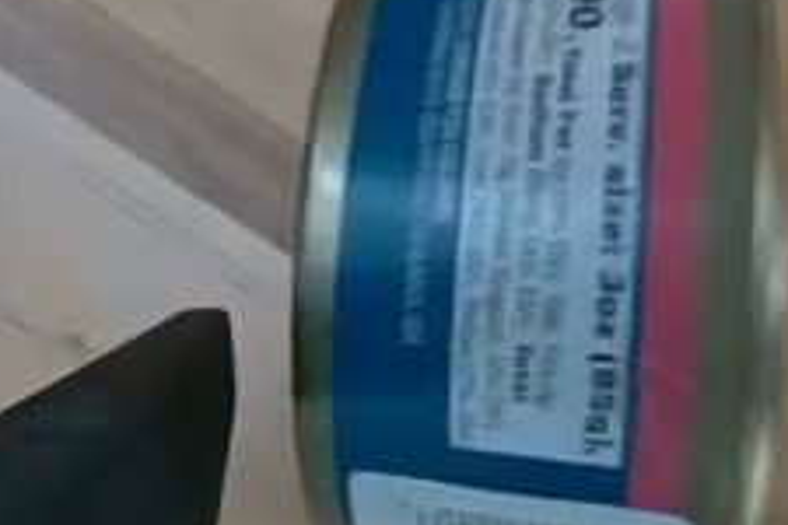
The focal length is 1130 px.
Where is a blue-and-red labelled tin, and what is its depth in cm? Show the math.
Pixel: (541, 243)
Opposite edges: (299, 262), (782, 262)
Span in the image = 782 - 299 = 483 px
True span ~ 4.5 cm
Depth = focal length * true span / span in the image = 1130 * 4.5 / 483 = 10.5 cm
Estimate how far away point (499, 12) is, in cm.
11.2
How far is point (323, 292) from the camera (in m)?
0.107
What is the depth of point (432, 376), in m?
0.105
